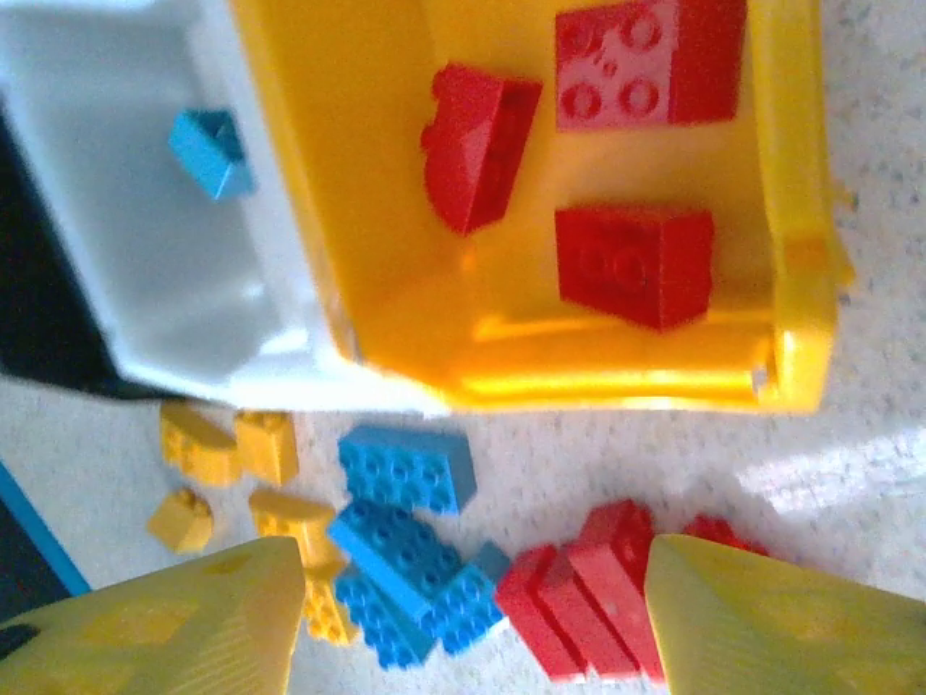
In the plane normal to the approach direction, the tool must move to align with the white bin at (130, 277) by 0.135 m to the left and 0.000 m up.
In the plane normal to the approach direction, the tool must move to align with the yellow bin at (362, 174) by 0.032 m to the left and 0.046 m up.
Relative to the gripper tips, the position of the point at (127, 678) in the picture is lower.
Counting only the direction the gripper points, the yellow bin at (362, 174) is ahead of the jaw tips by 0.102 m.
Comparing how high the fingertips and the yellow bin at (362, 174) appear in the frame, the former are lower.
